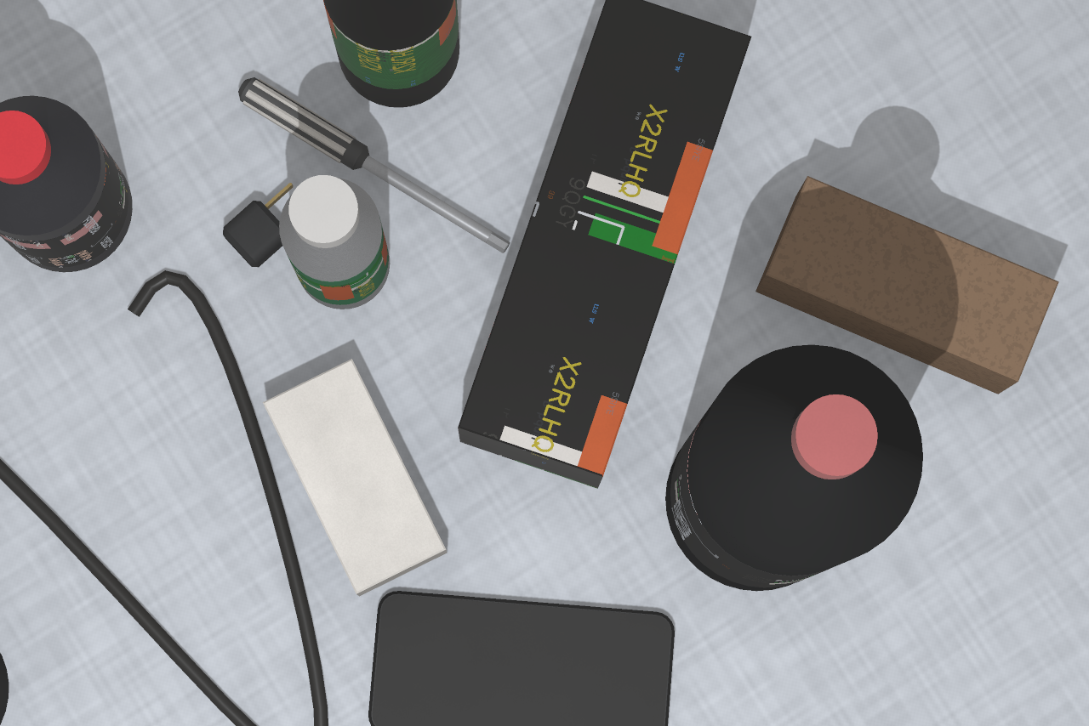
1. How far is pixel column 840, row 313 from me, looking through this camera (metres)?
Close to 1.26m.
2. Depth to pixel column 817, row 576, please. Answer in metres.
It's roughly 1.28m from the lens.
3. Would you say the screwdriver at column 349, row 151 lies more than 3m from where the camera is?
Nope.
